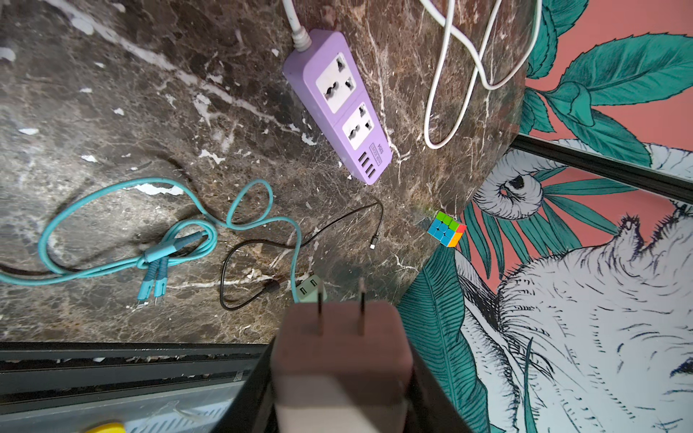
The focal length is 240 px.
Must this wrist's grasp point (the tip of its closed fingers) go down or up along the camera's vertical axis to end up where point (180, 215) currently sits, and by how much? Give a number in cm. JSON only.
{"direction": "up", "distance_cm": 4.6}

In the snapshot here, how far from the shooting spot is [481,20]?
0.354m

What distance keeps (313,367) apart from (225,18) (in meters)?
0.205

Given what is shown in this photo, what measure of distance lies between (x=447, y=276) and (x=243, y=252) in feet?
2.089

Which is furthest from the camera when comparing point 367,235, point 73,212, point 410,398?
point 367,235

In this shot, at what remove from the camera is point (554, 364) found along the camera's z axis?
0.541 m

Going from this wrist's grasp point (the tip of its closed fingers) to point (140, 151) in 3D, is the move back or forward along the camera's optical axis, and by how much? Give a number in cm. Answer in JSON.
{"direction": "forward", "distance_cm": 7.4}

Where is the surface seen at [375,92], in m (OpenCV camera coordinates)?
(0.041, -0.129, 0.284)

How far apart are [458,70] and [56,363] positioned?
0.551m

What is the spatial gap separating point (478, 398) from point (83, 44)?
82.5 centimetres

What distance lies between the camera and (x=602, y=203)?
616 mm

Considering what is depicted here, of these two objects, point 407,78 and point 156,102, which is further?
point 407,78

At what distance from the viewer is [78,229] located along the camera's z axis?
0.167m

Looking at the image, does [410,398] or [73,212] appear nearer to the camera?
[410,398]

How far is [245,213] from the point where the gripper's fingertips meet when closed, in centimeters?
18.4

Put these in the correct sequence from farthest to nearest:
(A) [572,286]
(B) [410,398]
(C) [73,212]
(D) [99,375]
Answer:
(A) [572,286] → (D) [99,375] → (C) [73,212] → (B) [410,398]

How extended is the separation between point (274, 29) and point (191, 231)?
0.173m

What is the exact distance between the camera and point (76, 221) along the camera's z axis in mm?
164

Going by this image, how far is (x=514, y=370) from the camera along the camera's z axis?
0.569m

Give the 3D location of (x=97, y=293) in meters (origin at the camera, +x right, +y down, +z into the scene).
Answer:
(-0.191, 0.062, 0.191)

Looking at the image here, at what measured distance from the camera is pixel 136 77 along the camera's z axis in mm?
152

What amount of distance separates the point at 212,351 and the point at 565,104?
2.828 feet

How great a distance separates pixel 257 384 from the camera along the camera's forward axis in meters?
0.069

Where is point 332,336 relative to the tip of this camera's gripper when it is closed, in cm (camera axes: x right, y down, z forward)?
(-0.2, -1.5, -2.2)

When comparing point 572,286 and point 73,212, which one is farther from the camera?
point 572,286

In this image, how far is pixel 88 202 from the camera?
0.536ft

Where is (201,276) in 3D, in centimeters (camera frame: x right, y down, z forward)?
(-14.0, 6.3, 24.4)
